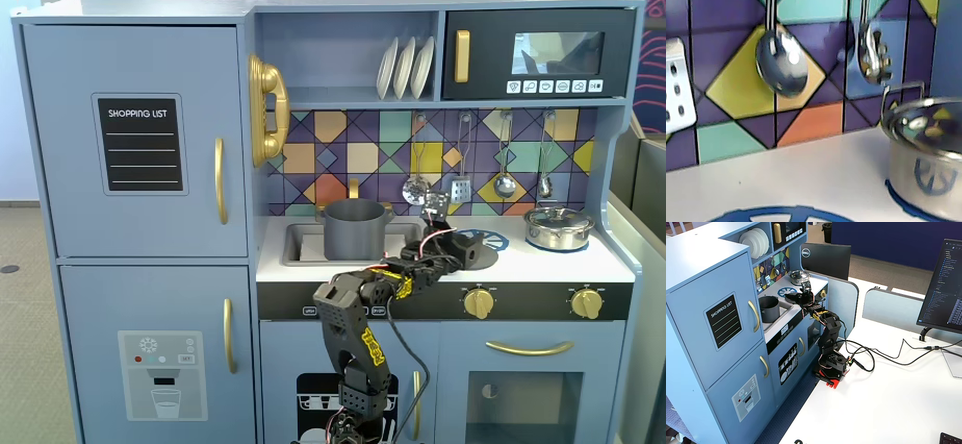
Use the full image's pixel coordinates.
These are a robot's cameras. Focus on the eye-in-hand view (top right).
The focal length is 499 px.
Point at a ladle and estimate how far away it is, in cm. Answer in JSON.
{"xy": [782, 63], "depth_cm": 29.8}
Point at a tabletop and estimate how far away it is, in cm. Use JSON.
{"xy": [831, 181], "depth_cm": 30.9}
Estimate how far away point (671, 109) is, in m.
0.274
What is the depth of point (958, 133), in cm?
27.3
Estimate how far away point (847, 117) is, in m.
0.388
